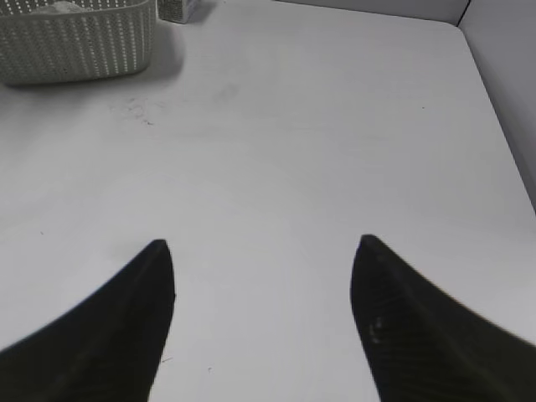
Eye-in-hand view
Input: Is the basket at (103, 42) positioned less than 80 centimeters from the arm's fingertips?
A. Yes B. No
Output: A
